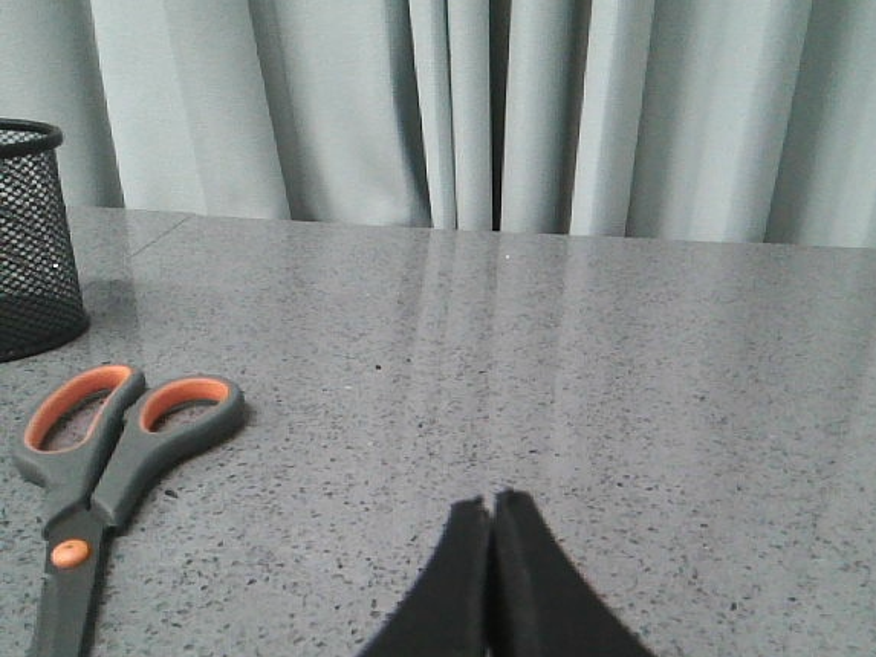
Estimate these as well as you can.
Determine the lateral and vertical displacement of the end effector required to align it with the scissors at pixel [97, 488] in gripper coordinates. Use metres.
Go 0.132 meters to the left and 0.061 meters down.
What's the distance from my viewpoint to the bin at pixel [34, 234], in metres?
About 0.349 meters.
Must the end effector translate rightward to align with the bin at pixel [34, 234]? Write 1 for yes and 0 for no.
0
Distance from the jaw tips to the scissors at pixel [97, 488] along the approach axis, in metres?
0.123 meters in the pointing direction.
